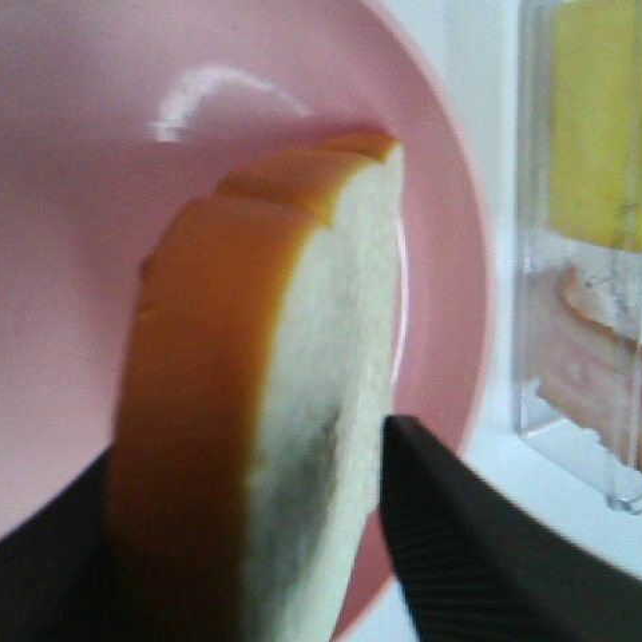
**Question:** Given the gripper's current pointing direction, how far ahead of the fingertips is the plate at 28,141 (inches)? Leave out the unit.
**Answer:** 2.0

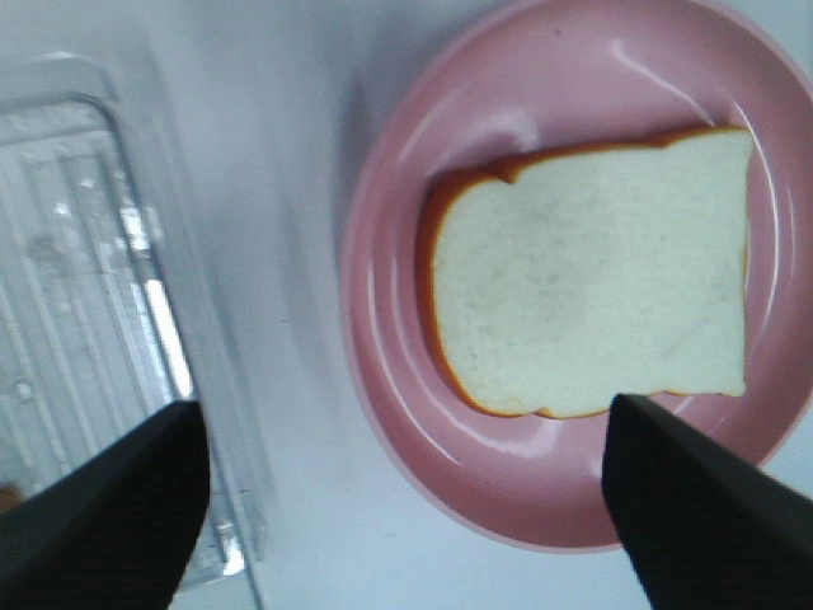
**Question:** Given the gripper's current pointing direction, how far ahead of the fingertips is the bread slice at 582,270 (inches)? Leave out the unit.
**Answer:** 4.6

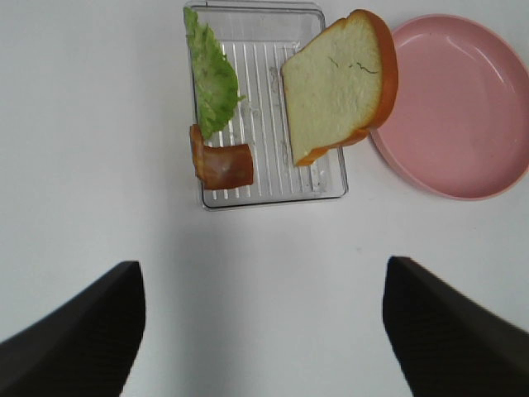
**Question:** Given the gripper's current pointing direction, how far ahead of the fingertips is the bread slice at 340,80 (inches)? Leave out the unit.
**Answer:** 9.6

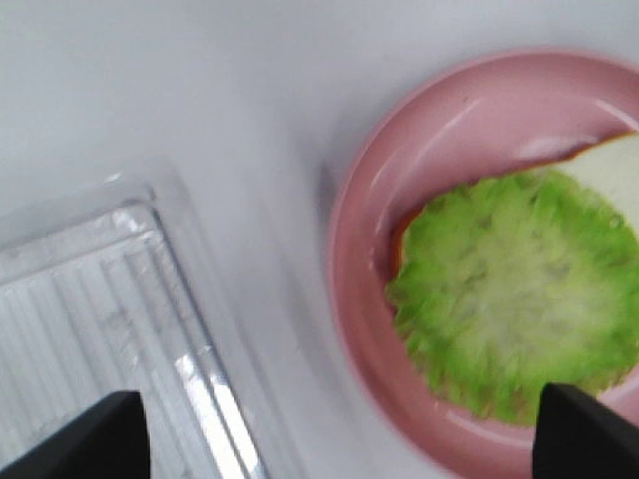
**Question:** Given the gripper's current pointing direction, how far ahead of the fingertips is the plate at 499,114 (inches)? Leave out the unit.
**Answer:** 7.7

